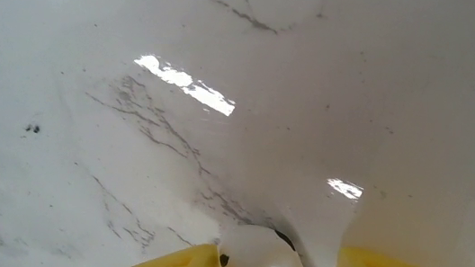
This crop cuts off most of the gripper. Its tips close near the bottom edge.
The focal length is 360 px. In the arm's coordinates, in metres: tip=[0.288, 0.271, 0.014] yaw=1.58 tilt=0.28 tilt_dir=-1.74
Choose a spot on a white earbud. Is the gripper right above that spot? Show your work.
White earbud: pixel (251, 249)
Going straight down, the gripper lands at: (277, 260)
Gap right in the picture ≈ -0.007 m
Gap up in the picture ≈ 0.004 m
Picture right, in the arm's axes = (cos(yaw), sin(yaw)) = (cos(1.58), sin(1.58)) = (-0.009, 1.000)
Picture up, in the arm's axes = (-sin(yaw), cos(yaw)) = (-1.000, -0.009)
Move = gap right × picture right + gap up × picture up = -0.007 × (-0.009, 1.000) + 0.004 × (-1.000, -0.009) = (-0.004, -0.007) m
Goal = tip + move = (0.288, 0.271) + (-0.004, -0.007) = (0.284, 0.264) m
Length of the move = √((-0.004)² + (-0.007)²) = 0.008 m
Lined up (within 0.02 m)? 0.008 < 0.02, so yes
